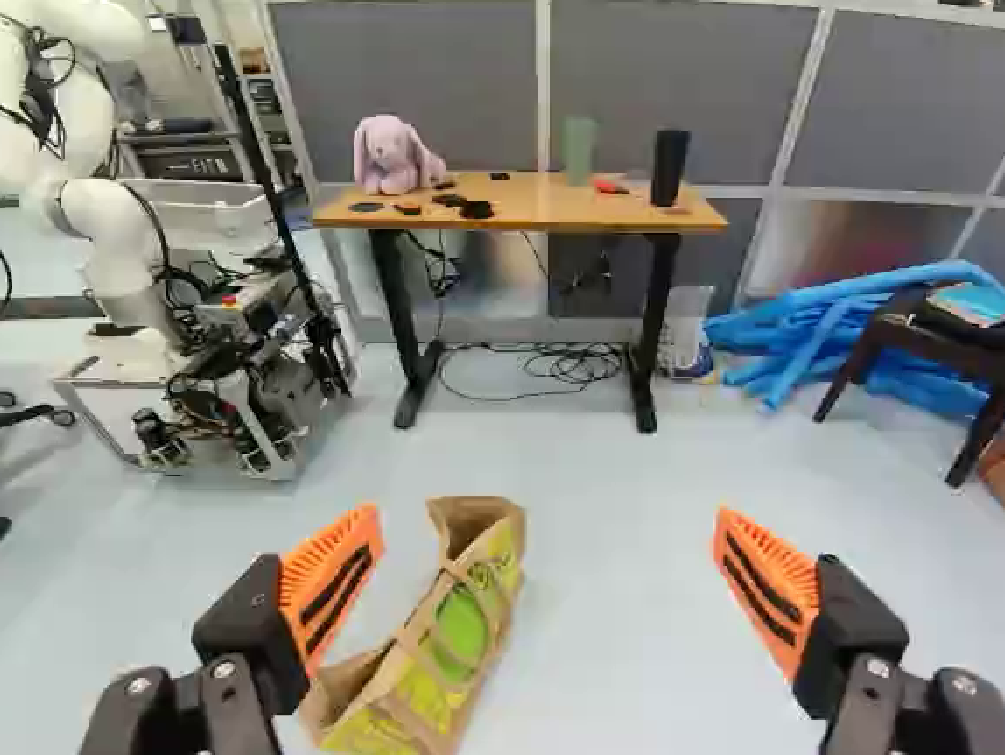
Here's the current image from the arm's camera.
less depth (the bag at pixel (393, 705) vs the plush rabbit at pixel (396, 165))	The bag
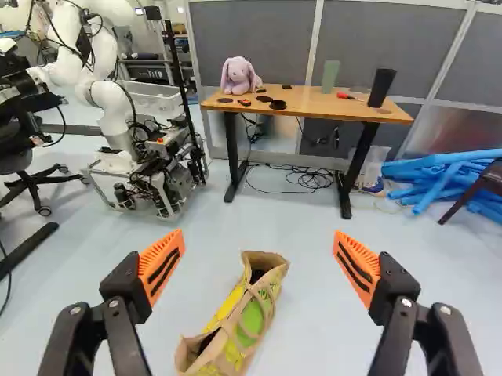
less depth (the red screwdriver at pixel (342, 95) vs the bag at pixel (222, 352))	The bag
